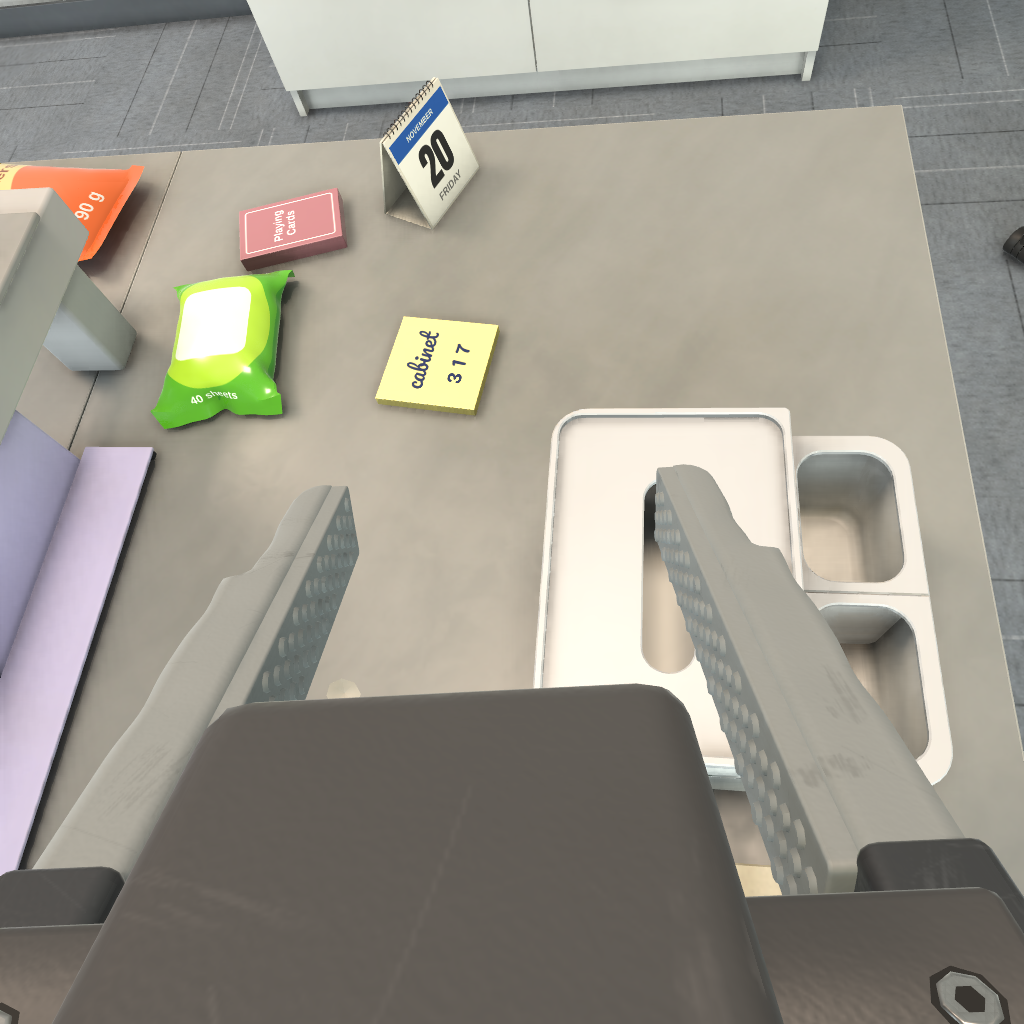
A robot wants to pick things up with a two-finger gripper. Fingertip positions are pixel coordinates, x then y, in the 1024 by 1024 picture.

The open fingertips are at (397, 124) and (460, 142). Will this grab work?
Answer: Yes

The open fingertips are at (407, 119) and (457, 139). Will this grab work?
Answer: Yes

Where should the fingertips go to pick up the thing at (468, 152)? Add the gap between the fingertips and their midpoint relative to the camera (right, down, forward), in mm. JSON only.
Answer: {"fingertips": [[371, 168], [464, 112]], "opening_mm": 90, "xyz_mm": [-75, -297, 621]}

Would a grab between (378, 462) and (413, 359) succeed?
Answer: No

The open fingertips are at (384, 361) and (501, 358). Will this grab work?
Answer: Yes

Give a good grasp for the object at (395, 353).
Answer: [[383, 360], [497, 372]]

